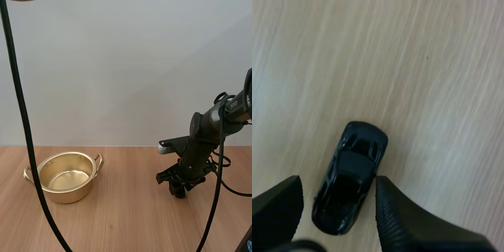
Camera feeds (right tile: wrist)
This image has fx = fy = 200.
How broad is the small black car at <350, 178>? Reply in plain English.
I'd say 2.8 cm.
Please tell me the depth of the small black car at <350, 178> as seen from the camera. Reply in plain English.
Roughly 12.0 cm from the viewpoint.
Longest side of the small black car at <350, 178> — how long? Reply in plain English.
Roughly 7.3 cm.
